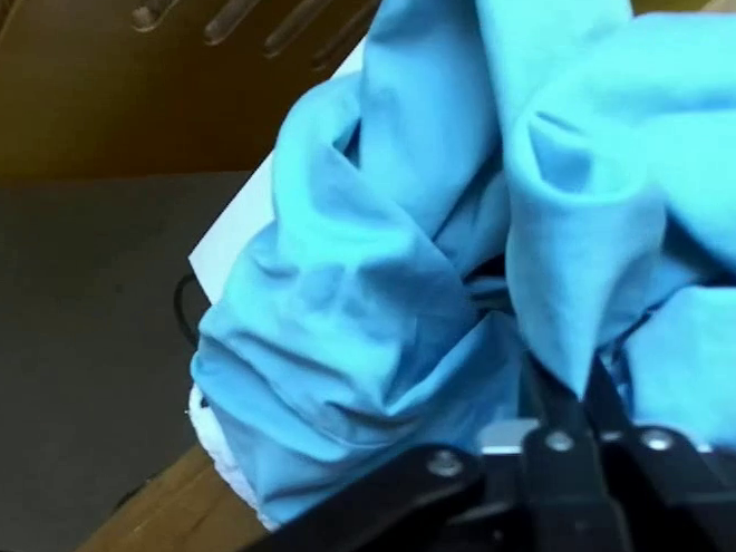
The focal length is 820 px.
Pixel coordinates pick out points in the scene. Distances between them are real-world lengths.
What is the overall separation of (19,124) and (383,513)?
33.1cm

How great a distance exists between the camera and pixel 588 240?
0.142m

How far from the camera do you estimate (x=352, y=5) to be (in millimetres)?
431

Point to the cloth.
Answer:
(359,316)

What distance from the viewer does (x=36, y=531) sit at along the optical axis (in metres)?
1.571

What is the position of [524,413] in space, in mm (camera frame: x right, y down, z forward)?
(29, 26, 151)

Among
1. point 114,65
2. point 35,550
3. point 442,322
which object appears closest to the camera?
point 442,322

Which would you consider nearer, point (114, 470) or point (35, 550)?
point (114, 470)

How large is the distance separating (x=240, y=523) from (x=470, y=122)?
0.286 meters

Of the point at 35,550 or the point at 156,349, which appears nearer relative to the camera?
the point at 156,349

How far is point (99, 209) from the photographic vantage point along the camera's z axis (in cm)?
134.2

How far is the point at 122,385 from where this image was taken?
141.1 cm

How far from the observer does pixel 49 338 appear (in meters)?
1.451

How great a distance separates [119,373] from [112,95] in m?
1.081

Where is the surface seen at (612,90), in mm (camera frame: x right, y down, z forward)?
(47, -36, 156)

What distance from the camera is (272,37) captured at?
424mm

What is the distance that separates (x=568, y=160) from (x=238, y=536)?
0.311m

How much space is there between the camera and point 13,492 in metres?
1.570
